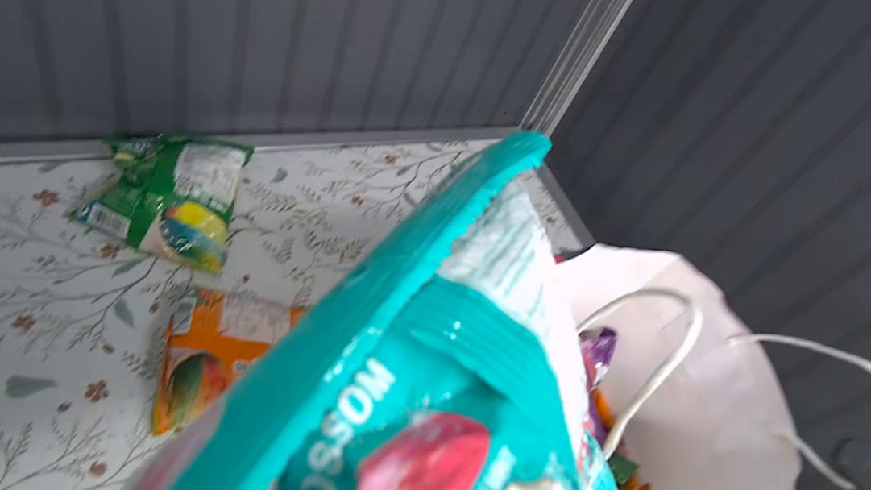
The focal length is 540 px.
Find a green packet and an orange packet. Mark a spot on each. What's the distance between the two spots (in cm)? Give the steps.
Green packet: pixel (167, 205), depth: about 49.6 cm
Orange packet: pixel (226, 326), depth: about 47.0 cm
Gap in the image plane: about 12.2 cm
Depth gap = 49.6 - 47.0 = 2.6 cm
Distance = sqrt(gap in the image plane^2 + depth gap^2) = sqrt(12.2^2 + 2.6^2) = 12.5 cm
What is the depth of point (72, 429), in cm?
41.4
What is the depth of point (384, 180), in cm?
69.1
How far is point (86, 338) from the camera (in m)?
0.452
